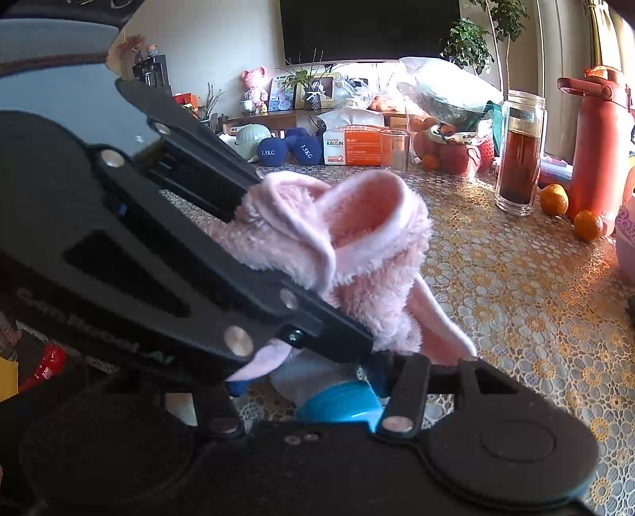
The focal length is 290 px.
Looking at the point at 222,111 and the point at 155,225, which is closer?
the point at 155,225

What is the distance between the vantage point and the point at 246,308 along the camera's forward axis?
0.074 m

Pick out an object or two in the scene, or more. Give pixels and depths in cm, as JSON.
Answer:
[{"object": "orange box", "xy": [353, 145], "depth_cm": 52.6}, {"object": "blue cap", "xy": [337, 401], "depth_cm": 11.4}, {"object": "pink cloth", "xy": [357, 254], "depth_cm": 9.3}]

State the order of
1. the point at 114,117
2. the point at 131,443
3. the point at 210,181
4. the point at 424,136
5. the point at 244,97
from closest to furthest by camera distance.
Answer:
the point at 131,443 → the point at 114,117 → the point at 210,181 → the point at 424,136 → the point at 244,97

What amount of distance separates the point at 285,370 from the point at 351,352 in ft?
0.138

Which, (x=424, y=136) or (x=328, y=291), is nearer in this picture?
(x=328, y=291)

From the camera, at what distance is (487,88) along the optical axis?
1.331 ft

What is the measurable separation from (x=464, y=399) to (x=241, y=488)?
2.20 inches

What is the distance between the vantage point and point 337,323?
0.329 feet

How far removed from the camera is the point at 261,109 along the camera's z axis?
78.13 inches

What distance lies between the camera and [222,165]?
4.42 inches

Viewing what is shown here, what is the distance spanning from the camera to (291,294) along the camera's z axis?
0.294 ft

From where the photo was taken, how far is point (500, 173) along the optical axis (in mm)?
357

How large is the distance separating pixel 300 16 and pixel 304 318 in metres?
2.263

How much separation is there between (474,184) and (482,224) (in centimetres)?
17.6

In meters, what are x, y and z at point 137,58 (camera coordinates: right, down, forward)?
(-1.735, -2.118, 1.981)

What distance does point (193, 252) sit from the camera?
0.211 ft

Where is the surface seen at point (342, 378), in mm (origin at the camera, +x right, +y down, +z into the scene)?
(15, 51, 132)
